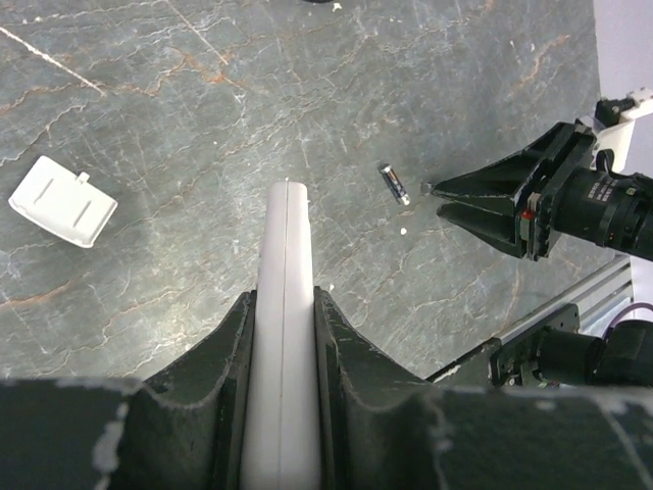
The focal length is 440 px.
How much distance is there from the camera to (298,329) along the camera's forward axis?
4.45 inches

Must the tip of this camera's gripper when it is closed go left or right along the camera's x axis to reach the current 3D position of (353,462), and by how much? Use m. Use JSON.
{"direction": "right", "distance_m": 0.018}

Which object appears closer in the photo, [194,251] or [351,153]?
[194,251]

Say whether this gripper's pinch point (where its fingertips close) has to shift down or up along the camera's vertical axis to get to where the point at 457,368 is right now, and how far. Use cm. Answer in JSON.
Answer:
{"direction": "down", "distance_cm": 11.0}

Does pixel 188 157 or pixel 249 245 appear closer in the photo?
pixel 188 157

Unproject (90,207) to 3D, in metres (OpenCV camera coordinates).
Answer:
(-0.140, -0.022, 0.249)

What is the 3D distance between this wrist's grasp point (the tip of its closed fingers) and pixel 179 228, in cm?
16.4

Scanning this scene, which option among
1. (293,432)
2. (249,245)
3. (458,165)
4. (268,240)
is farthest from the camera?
(458,165)

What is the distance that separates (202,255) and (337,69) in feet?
0.633

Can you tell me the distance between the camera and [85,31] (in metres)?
0.248

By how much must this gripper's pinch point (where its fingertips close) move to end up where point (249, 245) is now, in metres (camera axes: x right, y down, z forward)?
(-0.043, -0.019, 0.170)

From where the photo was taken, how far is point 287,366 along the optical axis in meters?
0.102

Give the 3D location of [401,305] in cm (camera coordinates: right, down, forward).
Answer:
(6.9, 5.7, 42.1)

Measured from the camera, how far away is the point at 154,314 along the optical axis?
27.6cm

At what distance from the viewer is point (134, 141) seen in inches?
10.50

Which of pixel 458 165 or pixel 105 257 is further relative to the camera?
pixel 458 165

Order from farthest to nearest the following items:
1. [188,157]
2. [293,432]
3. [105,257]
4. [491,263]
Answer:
[491,263], [188,157], [105,257], [293,432]

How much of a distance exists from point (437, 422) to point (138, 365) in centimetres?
27.6

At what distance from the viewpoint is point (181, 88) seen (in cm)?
28.4

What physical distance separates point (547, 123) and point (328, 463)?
613 millimetres

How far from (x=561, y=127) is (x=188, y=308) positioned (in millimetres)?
347

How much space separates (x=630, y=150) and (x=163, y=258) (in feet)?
2.338

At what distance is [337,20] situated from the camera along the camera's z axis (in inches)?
14.44

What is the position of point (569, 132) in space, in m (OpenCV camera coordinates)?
(0.206, -0.096, 0.388)

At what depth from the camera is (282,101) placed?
335 millimetres

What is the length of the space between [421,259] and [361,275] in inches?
3.15

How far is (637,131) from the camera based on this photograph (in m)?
0.682
